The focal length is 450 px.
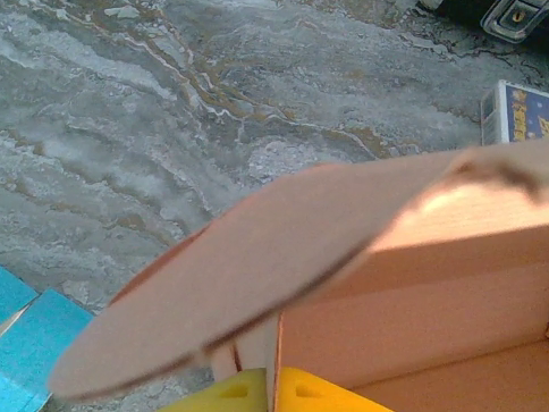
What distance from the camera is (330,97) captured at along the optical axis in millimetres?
230

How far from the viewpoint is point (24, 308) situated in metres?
0.15

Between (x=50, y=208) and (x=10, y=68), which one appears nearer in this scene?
(x=50, y=208)

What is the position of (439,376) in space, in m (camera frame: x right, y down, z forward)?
(0.063, 0.065, 0.168)

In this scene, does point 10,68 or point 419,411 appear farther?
point 10,68

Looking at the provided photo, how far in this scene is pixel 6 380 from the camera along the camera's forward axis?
129 mm

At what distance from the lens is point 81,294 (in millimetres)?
163

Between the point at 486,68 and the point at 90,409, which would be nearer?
the point at 90,409

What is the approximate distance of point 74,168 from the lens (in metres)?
0.18

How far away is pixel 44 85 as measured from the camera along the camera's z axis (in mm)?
198

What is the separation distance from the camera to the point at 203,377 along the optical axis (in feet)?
0.52

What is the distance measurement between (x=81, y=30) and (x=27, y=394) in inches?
6.55

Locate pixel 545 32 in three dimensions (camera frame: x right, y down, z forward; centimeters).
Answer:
(15.1, -9.6, 25.5)

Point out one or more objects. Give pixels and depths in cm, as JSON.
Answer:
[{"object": "small printed card box", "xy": [546, 115], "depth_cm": 23.1}]

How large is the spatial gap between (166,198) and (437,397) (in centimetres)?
13.2

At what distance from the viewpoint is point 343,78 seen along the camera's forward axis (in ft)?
0.78

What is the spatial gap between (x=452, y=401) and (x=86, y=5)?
242 millimetres
